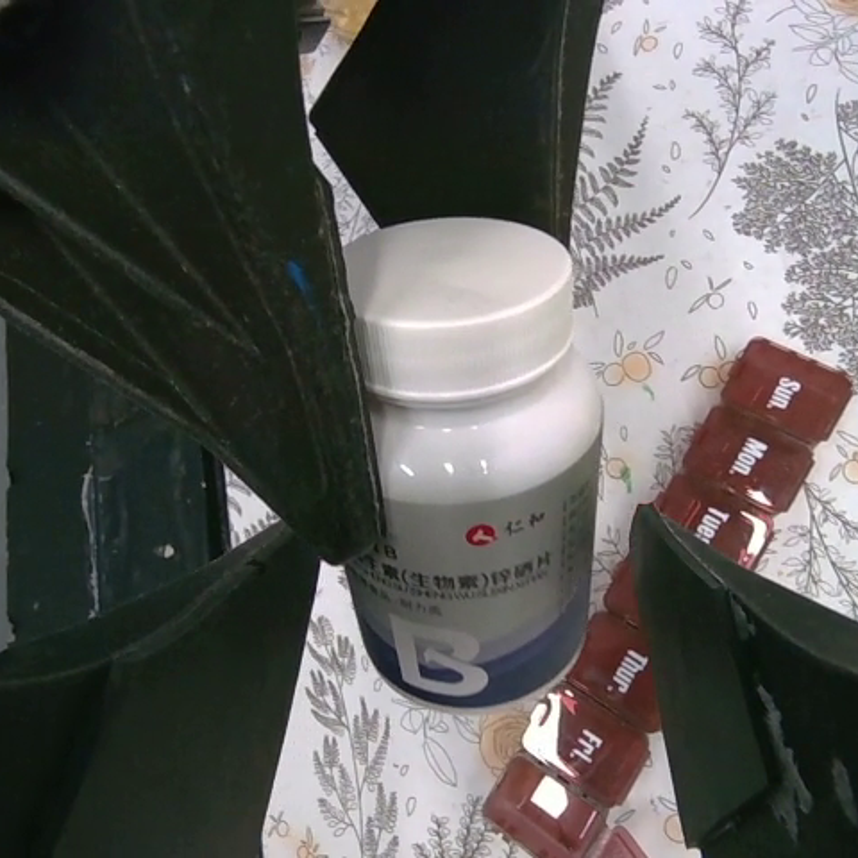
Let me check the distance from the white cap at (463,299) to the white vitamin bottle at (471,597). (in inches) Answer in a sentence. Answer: The distance from the white cap at (463,299) to the white vitamin bottle at (471,597) is 1.9 inches.
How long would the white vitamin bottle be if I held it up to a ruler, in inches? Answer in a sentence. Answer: Tip to tip, the white vitamin bottle measures about 3.5 inches.
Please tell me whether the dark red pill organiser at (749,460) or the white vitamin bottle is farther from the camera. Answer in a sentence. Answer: Seen from the camera, of the dark red pill organiser at (749,460) and the white vitamin bottle the further one is the dark red pill organiser.
